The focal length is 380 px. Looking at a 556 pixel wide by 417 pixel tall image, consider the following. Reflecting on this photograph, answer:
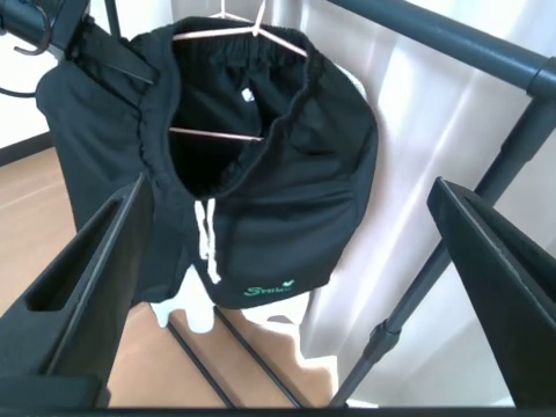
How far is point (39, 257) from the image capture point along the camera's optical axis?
4.629 feet

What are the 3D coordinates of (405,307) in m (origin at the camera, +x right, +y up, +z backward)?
(0.152, -0.117, -0.445)

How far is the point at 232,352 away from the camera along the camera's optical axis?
4.174 feet

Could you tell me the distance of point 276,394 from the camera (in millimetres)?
1202

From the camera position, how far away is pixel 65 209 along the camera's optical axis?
1.60 meters

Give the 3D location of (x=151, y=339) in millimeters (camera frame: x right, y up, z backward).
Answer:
(-432, -449, -1254)

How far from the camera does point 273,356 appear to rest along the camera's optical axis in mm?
1284

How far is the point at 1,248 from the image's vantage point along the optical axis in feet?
4.64

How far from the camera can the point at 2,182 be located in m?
1.64

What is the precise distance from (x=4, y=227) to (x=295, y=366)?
4.231ft

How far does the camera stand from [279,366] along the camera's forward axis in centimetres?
126.5

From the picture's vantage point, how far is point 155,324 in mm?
1283

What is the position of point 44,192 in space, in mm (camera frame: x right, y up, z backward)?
(-1053, 71, -1637)
